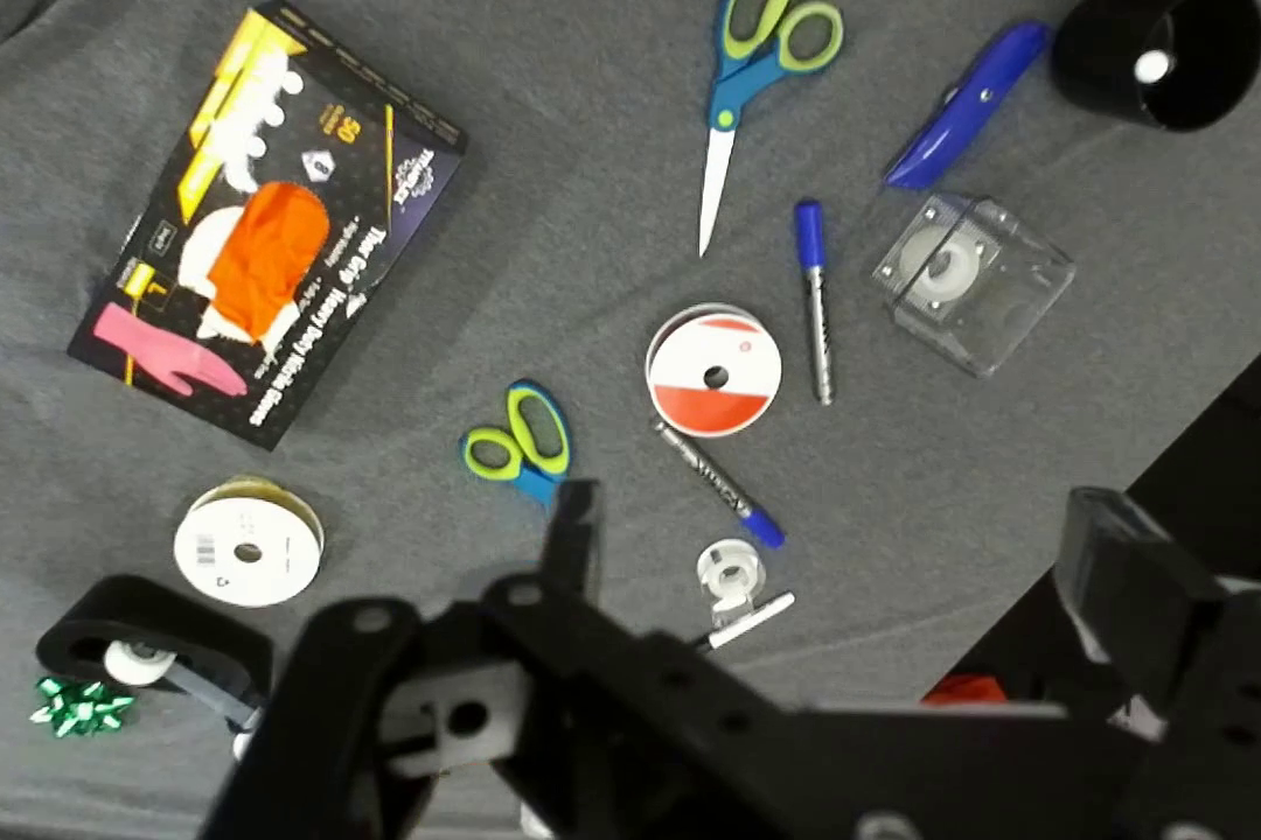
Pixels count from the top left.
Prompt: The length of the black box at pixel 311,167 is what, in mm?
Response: 246

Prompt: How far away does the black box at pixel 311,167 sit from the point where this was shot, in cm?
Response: 49.1

